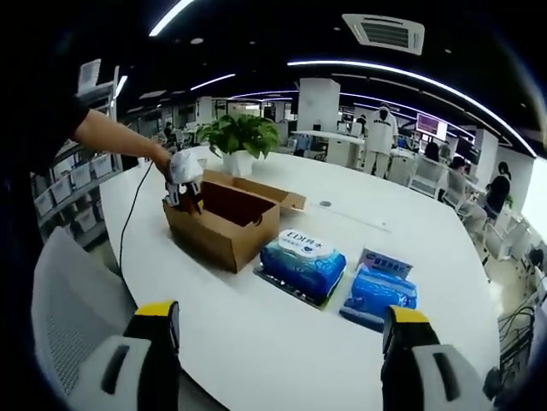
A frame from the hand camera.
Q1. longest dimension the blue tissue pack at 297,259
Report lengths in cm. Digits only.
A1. 14.4

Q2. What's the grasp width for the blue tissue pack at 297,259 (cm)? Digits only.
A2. 10.0

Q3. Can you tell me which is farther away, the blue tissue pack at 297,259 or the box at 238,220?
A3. box

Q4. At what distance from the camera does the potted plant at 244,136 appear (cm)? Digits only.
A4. 70.4

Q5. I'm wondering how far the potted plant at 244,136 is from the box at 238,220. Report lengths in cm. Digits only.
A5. 42.4

